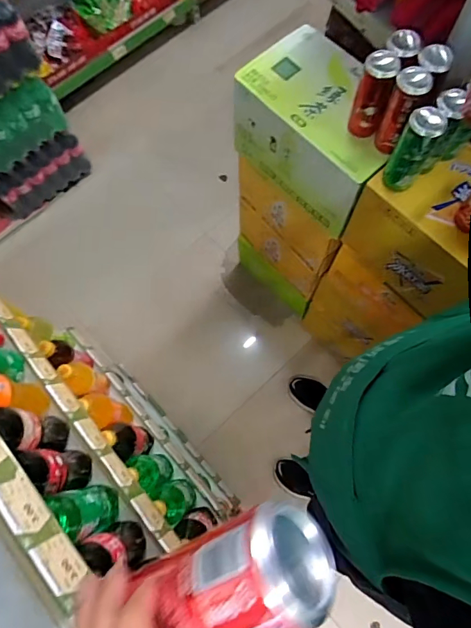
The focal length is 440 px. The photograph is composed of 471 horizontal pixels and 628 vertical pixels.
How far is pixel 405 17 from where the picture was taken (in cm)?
79.4

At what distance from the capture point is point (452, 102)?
654mm

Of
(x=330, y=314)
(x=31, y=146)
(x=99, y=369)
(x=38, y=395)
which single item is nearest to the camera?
(x=38, y=395)

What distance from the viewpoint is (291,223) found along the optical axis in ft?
3.813

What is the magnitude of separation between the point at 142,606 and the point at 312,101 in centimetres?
87.8

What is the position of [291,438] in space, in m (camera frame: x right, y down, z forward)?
(0.200, 0.444, 1.552)

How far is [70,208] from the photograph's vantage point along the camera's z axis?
1972mm

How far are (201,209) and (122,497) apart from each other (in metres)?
1.665

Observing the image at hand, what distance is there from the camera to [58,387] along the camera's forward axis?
73.0 cm

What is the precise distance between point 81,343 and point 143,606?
925 mm

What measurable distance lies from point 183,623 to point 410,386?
11.55 inches

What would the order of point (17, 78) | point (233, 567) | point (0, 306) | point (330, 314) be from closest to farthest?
1. point (233, 567)
2. point (0, 306)
3. point (330, 314)
4. point (17, 78)

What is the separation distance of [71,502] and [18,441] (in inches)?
3.84

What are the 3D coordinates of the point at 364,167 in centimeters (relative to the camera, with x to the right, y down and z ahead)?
(23.9, -27.1, 80.7)

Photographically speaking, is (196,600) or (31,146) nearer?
(196,600)

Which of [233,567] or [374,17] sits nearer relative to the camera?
[233,567]

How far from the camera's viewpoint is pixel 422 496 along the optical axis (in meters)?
0.327

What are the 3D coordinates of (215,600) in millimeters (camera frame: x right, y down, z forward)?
(-9, 130, 198)

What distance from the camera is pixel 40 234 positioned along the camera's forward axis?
6.268 feet

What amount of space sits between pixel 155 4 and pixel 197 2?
0.202 meters

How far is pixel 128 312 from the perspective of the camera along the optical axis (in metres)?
1.921

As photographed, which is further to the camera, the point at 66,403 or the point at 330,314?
the point at 330,314

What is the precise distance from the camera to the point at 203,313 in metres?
1.776
